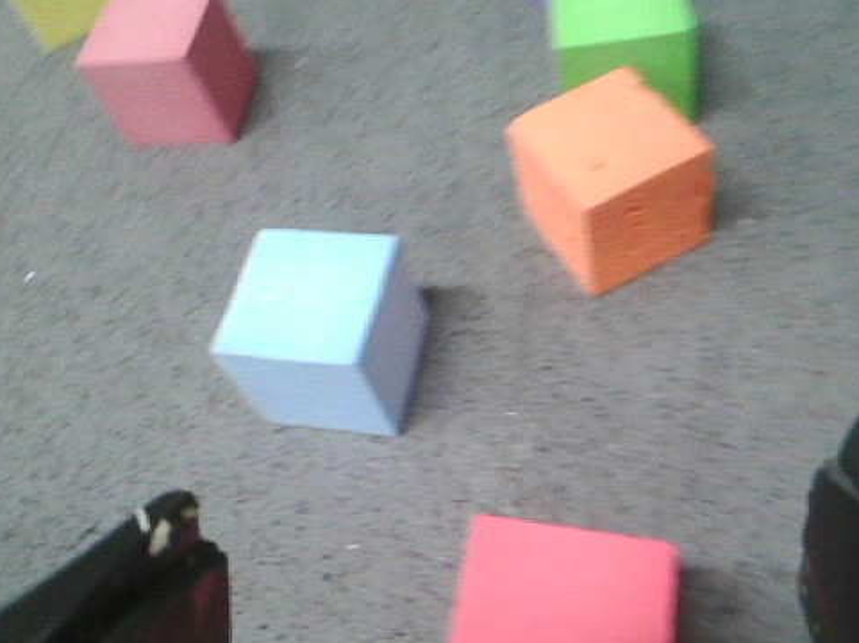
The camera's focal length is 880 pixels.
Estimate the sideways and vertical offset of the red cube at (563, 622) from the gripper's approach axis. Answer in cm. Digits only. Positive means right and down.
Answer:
+1.8, +10.3
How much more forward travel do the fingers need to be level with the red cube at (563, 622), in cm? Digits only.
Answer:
10.8
